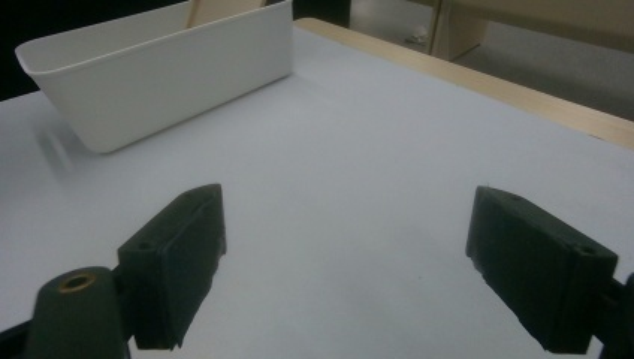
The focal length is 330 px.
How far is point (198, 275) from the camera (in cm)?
7.8
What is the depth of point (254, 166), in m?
0.31
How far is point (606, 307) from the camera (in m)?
0.06
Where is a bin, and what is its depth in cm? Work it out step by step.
Location: (165, 68)
Opposite edges: (50, 101), (292, 39)
Apparent span = √((292 − 50)² + (101 − 39)²) = 250 px
Actual span ≈ 26.0 cm
Distance = focal length × actual span ÷ apparent span = 330 × 26.0 ÷ 250 = 34.3 cm
